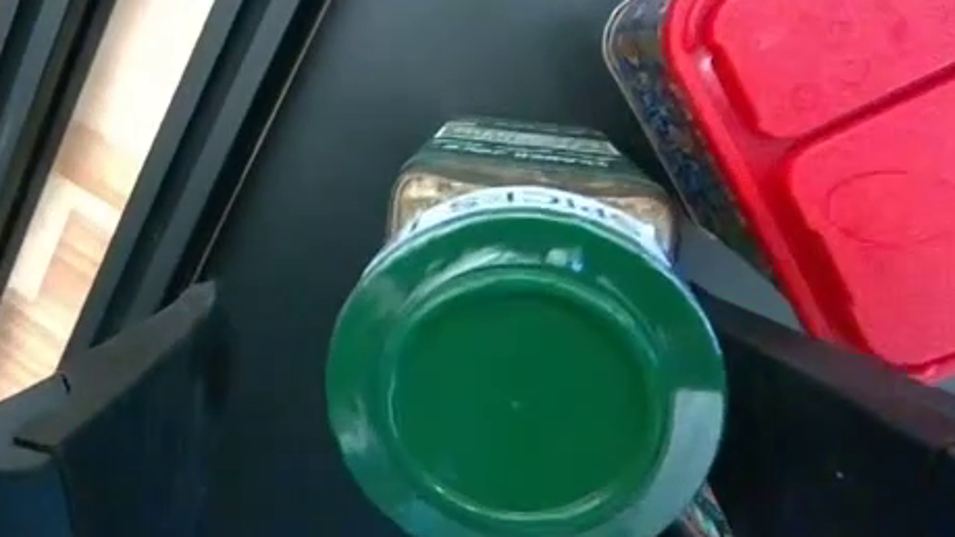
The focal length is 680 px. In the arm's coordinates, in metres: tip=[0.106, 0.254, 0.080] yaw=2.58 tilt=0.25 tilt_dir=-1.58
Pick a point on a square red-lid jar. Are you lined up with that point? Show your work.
Square red-lid jar: at (874, 92)
Going straight down, the gripper lands at: (442, 319)
Offset right in the picture ~ 0.057 m
Offset up in the picture ~ 0.036 m
Picture right, in the arm's axes = (cos(yaw), sin(yaw)) = (cos(2.58), sin(2.58)) = (-0.846, 0.533)
Picture up, in the arm's axes = (-sin(yaw), cos(yaw)) = (-0.533, -0.846)
Move = offset right * picture right + offset up * picture up = 0.057 * (-0.846, 0.533) + 0.036 * (-0.533, -0.846) = (-0.067, 0.000) m
Target = tip + move = (0.106, 0.254) + (-0.067, 0.000) = (0.039, 0.254) m
Distance to move = sqrt((-0.067)**2 + 0.000**2) = 0.067 m
Lined up (within 0.02 m)? 0.067 >= 0.02, so no
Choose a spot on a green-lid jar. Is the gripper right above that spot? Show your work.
Green-lid jar: at (527, 384)
Going straight down, the gripper lands at: (442, 319)
Offset right in the picture ~ 0.011 m
Offset up in the picture ~ 0.005 m, ignoring height (the point only appears below the landing spot because of the viewpoint)
Picture right, in the arm's axes = (cos(yaw), sin(yaw)) = (cos(2.58), sin(2.58)) = (-0.846, 0.533)
Picture up, in the arm's axes = (-sin(yaw), cos(yaw)) = (-0.533, -0.846)
Move = offset right * picture right + offset up * picture up = 0.011 * (-0.846, 0.533) + 0.005 * (-0.533, -0.846) = (-0.012, 0.002) m
Target = tip + move = (0.106, 0.254) + (-0.012, 0.002) = (0.094, 0.256) m
Distance to move = sqrt((-0.012)**2 + 0.002**2) = 0.012 m
Lined up (within 0.02 m)? 0.012 < 0.02, so yes
